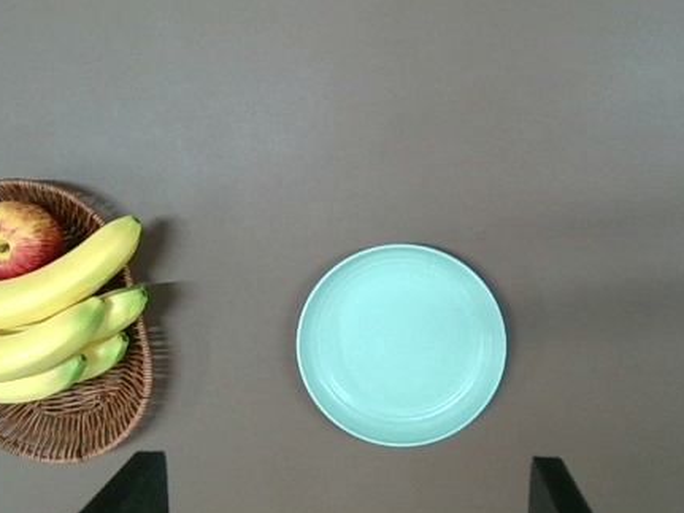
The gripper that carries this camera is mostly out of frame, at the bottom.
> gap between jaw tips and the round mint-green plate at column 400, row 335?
~17.3 inches
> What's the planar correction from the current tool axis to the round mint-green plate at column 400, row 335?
0.8 inches to the right, then 2.0 inches down
